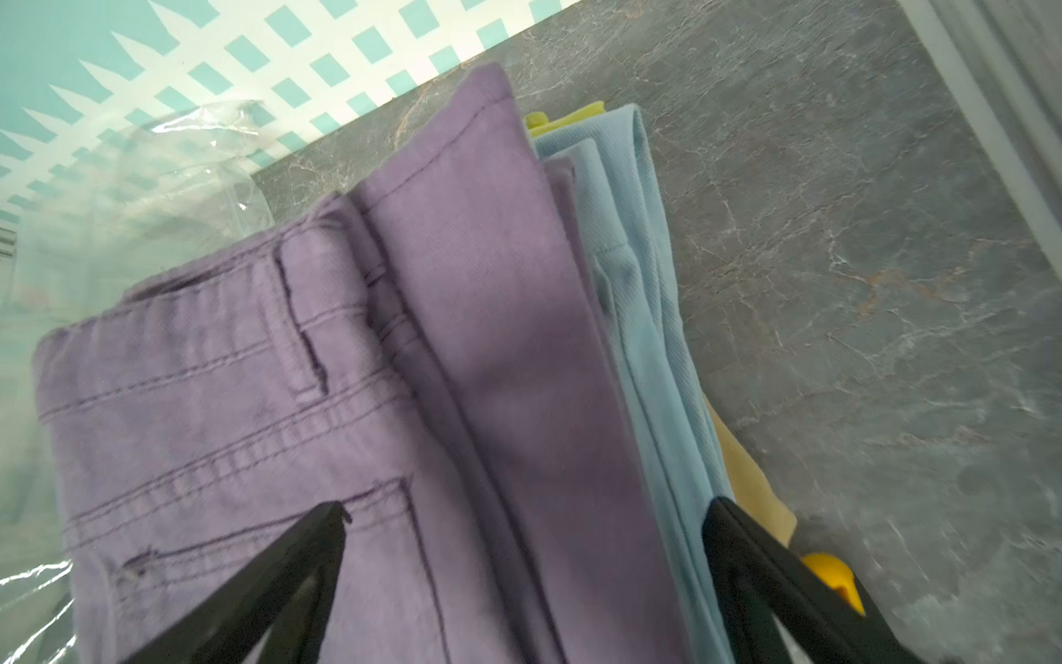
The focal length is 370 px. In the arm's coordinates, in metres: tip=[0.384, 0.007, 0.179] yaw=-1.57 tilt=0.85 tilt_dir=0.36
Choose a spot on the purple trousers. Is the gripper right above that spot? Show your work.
Purple trousers: pixel (370, 361)
Spot straight below the gripper: (538, 526)
Gap right in the image ≈ -0.054 m
Gap up in the image ≈ 0.045 m
Image right, in the arm's axes = (cos(yaw), sin(yaw)) = (cos(-1.57), sin(-1.57)) = (0.001, -1.000)
Image up, in the arm's axes = (-sin(yaw), cos(yaw)) = (1.000, 0.001)
Move = gap right × image right + gap up × image up = -0.054 × (0.001, -1.000) + 0.045 × (1.000, 0.001) = (0.045, 0.054) m
Target = tip + move = (0.384, 0.007) + (0.045, 0.054) = (0.429, 0.061) m
Length of the move = √(0.045² + 0.054²) = 0.070 m
Lined up (within 0.02 m)? 0.070 ≥ 0.02, so no
